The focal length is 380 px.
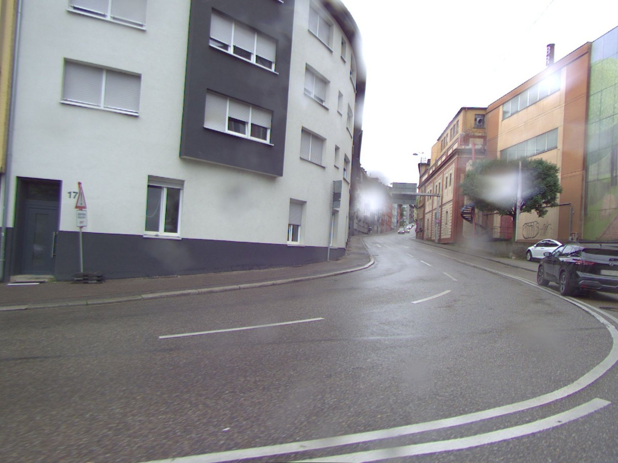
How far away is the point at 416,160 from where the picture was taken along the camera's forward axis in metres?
76.2

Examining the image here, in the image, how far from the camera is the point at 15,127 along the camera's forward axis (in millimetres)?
11599

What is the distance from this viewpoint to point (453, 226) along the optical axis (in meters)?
46.8

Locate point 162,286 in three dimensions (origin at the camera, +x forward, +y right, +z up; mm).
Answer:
(10983, -4218, -1516)

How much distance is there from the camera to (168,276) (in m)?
12.6

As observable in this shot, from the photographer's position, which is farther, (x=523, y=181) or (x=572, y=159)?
(x=572, y=159)

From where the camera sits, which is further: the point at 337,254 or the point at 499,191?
the point at 499,191

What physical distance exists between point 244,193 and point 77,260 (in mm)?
6083

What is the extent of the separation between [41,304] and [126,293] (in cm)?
183

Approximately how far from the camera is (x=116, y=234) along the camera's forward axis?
493 inches

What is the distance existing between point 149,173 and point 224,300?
5184 millimetres

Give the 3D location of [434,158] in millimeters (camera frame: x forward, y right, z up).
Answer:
(61276, 20192, 11334)

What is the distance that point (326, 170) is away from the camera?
19430mm

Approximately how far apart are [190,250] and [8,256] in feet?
17.4

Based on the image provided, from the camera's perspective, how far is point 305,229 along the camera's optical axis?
18.0m

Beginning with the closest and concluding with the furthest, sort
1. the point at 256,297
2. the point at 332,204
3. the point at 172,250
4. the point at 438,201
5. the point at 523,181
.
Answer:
the point at 172,250, the point at 256,297, the point at 332,204, the point at 523,181, the point at 438,201

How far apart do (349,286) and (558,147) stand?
32321 millimetres

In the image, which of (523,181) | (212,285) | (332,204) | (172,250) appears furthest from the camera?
(523,181)

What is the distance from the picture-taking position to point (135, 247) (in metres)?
12.8

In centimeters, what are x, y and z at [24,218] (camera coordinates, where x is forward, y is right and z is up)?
(1201, -897, 38)

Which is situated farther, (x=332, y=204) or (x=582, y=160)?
(x=582, y=160)

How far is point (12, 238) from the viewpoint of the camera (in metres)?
11.6

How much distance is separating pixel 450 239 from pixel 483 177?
55.5 feet
